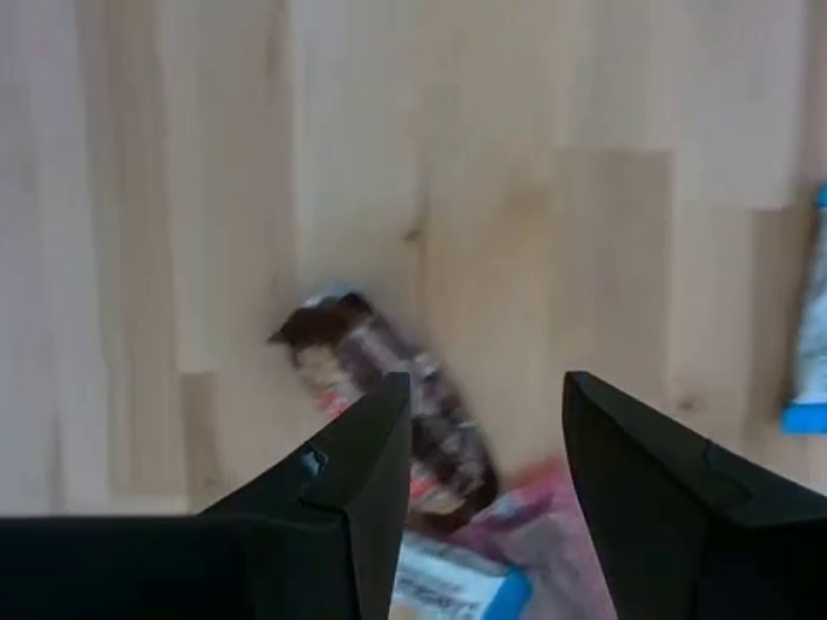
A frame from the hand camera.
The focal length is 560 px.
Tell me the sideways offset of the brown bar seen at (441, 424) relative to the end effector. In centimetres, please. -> 1.3 centimetres left.
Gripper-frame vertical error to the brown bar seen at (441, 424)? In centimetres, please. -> 5.3 centimetres down.
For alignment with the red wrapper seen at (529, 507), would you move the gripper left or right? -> Right.
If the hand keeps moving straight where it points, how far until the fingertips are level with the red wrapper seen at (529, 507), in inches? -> Roughly 3.0 inches.
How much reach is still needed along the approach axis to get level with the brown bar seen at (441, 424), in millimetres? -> Roughly 75 millimetres.
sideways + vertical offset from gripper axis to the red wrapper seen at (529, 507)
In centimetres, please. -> 2.0 centimetres right; 8.9 centimetres down.
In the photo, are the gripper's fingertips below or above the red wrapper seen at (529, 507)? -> Above.
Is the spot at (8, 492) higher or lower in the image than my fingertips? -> Lower.
